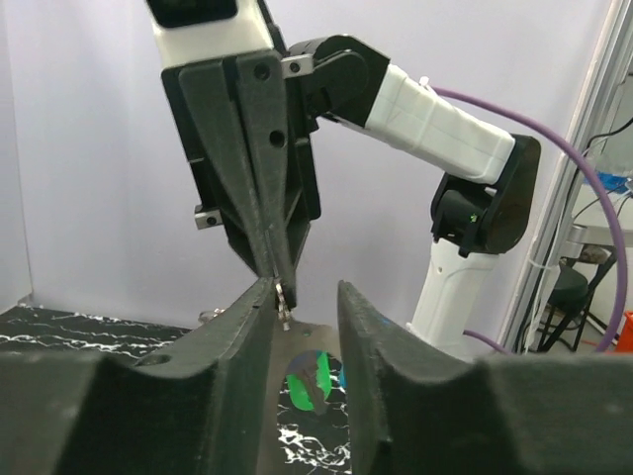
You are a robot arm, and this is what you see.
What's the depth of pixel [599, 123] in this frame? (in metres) The camera is 0.649 m from pixel [599, 123].
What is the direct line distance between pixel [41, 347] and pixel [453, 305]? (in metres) Around 0.709 m, point to point.
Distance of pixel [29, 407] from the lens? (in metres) It's 0.031 m away.
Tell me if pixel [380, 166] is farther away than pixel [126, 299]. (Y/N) N
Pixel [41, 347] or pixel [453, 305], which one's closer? Pixel [453, 305] is closer.
